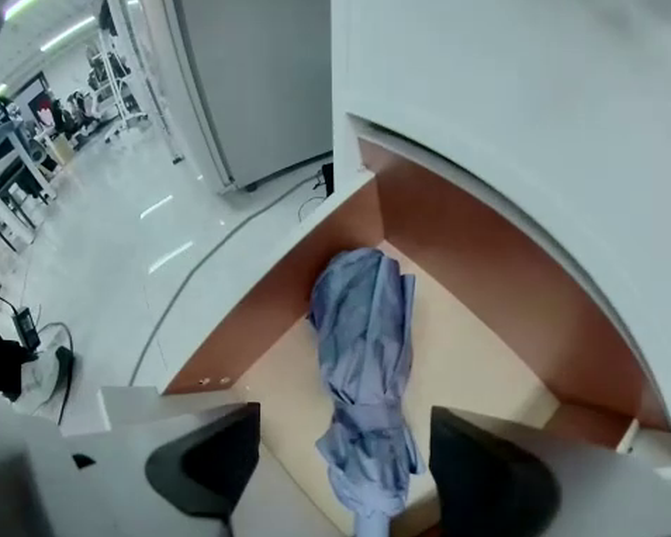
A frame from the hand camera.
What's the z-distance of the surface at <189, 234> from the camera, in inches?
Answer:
Approximately 19.1 in.
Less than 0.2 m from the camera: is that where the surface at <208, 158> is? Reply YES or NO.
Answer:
NO
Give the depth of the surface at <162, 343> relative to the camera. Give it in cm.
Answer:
I'd say 36.1 cm.
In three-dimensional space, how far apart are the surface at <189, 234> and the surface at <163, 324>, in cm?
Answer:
Around 23.1 cm.
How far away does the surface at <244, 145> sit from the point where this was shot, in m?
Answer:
It's 0.437 m away.
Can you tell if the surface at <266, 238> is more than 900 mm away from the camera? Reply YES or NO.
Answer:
NO
